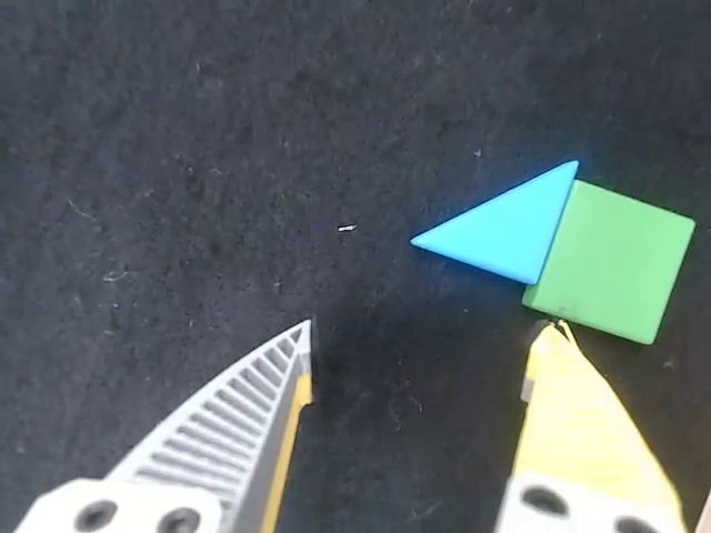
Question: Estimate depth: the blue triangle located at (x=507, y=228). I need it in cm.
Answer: 12.8 centimetres

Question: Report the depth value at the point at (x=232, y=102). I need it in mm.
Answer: 131 millimetres

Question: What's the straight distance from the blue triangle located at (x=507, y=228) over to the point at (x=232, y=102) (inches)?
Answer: 3.0 inches

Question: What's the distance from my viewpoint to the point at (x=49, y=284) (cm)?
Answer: 13.1 centimetres

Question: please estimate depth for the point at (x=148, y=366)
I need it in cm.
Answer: 13.4 centimetres

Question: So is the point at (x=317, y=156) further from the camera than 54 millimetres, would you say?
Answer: yes

